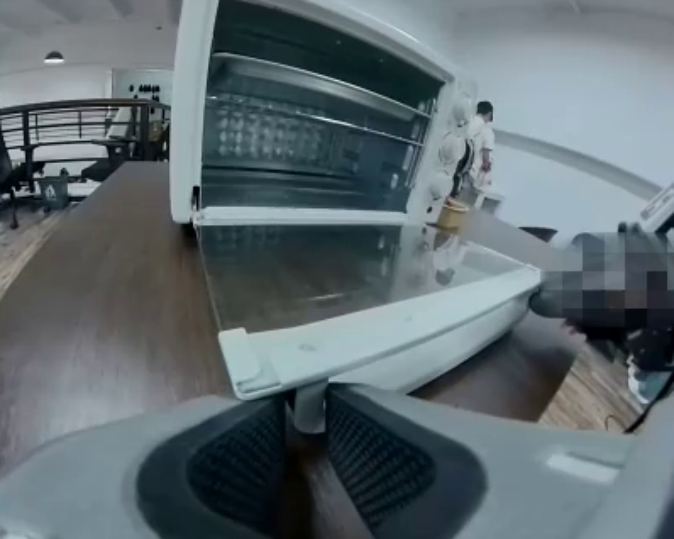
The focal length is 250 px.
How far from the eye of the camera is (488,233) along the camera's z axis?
60.3 cm

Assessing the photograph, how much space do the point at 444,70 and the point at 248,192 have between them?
0.32 metres

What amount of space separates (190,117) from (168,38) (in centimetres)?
601.7

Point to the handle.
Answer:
(309, 409)

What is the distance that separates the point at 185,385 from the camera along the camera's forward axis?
11.9cm

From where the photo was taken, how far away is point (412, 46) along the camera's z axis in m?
0.25

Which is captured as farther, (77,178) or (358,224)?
(77,178)

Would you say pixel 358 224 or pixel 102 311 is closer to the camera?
pixel 102 311

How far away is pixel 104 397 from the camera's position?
0.306ft

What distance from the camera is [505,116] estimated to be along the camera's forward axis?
2.49 metres

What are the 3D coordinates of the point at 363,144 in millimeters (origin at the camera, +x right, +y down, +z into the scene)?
(42, -183, 354)

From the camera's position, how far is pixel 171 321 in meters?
0.15

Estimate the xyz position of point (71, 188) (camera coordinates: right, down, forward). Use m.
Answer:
(-2.507, -0.768, 1.616)

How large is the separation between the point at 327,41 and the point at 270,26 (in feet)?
0.23

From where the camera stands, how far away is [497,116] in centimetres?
257.0

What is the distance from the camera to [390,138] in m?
0.36

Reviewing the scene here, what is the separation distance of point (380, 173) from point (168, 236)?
1.055 ft

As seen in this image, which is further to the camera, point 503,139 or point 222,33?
point 503,139
